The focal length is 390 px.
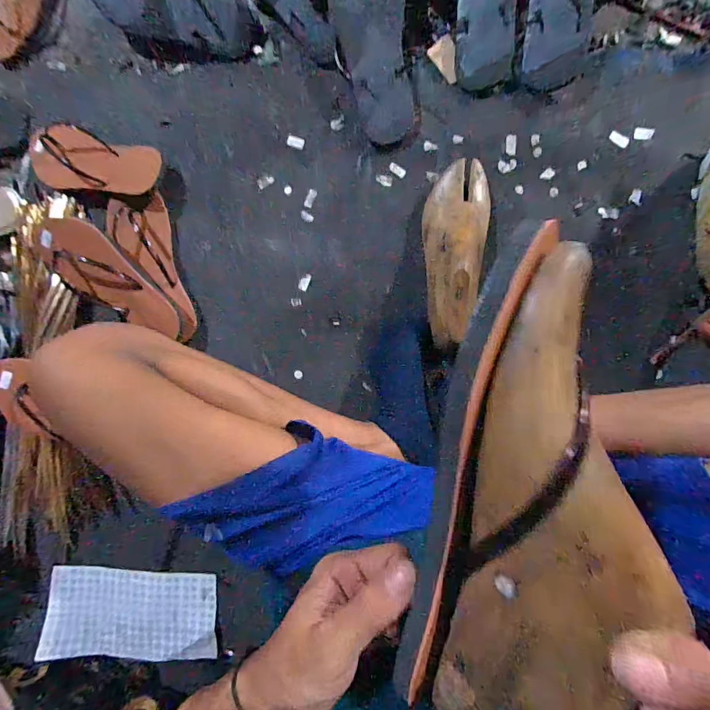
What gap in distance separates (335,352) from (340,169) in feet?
0.83

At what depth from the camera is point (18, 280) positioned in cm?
58.8

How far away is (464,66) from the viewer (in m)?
0.50

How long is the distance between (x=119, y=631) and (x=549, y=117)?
944 millimetres

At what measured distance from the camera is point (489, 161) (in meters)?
0.51

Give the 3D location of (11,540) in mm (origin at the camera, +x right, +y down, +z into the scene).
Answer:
(-565, 305, 640)

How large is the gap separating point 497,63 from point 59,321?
69.3cm

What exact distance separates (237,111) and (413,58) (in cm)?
25.0

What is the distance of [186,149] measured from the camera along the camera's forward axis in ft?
1.78

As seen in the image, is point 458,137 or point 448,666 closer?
point 448,666

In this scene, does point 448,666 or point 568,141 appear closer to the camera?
point 448,666

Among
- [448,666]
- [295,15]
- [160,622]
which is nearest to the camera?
[448,666]

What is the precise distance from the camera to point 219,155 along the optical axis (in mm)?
546

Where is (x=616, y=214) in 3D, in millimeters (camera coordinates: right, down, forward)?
(331, -178, 493)

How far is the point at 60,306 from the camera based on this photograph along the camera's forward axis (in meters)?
0.57

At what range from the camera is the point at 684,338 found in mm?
477

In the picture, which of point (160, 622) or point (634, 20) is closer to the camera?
point (634, 20)

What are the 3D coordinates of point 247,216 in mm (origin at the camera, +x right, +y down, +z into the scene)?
(-152, -195, 548)

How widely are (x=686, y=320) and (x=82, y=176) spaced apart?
2.667ft

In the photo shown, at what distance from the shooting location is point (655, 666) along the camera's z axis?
5.52 inches

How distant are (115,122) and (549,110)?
58.3 centimetres

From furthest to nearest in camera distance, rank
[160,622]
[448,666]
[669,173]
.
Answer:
[160,622] > [669,173] > [448,666]

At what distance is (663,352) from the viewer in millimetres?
491
